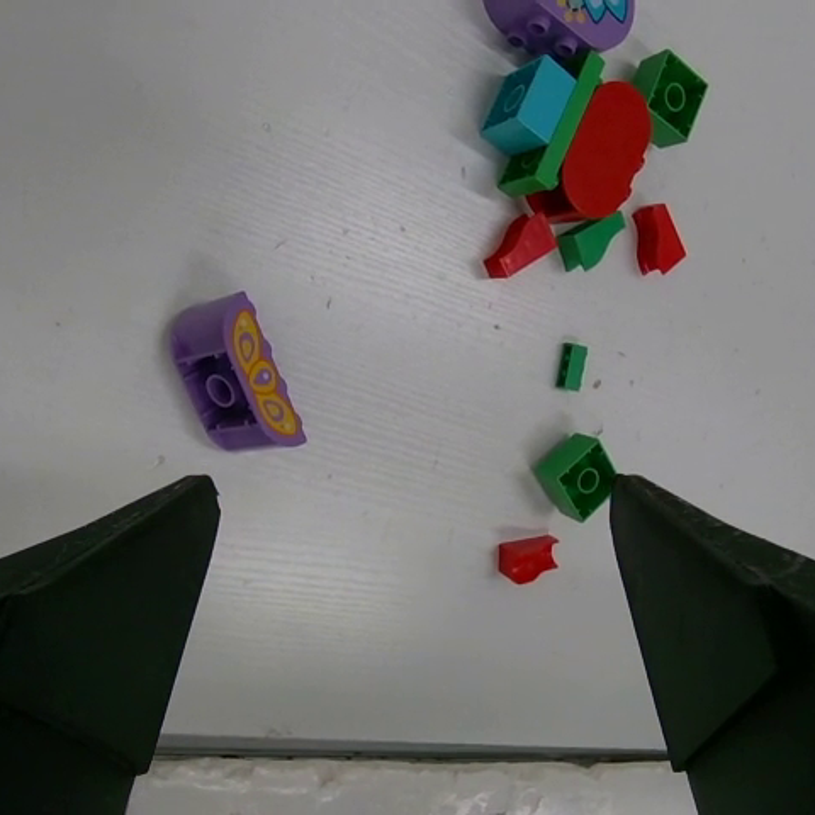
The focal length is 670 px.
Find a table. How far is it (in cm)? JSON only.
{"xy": [92, 170], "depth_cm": 23.9}
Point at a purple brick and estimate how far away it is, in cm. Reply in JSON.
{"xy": [238, 376], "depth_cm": 24.0}
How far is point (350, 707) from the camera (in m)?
0.323
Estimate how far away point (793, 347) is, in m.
0.425
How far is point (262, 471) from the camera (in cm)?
28.5
